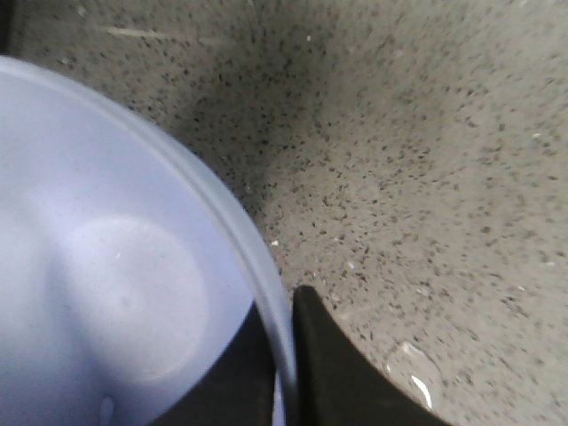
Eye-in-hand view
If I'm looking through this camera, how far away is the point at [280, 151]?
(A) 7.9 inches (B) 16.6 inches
A

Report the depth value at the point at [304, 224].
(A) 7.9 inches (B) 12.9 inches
A

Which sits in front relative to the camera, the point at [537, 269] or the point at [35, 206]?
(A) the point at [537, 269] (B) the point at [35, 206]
B

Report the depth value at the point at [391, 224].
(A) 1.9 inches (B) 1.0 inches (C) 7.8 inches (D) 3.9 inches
C

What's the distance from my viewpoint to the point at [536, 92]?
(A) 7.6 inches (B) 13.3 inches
A

